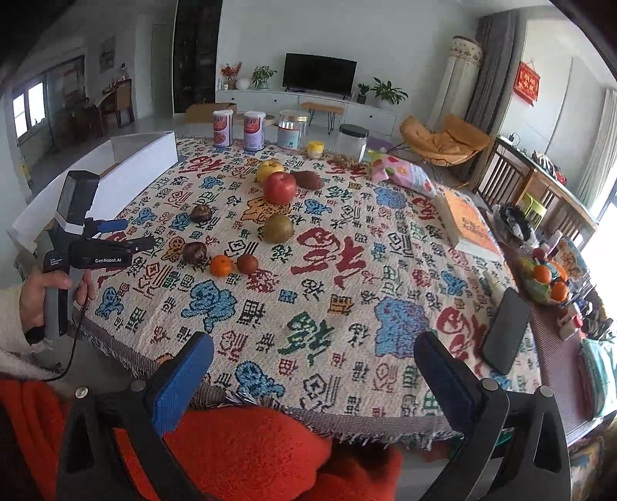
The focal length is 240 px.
the red apple near x=279, y=185 vs the green-brown round fruit near x=277, y=227 nearer ... The green-brown round fruit.
viewer distance to the phone ... 0.284 m.
width of the green-brown round fruit near x=277, y=227 ... 0.049 m.
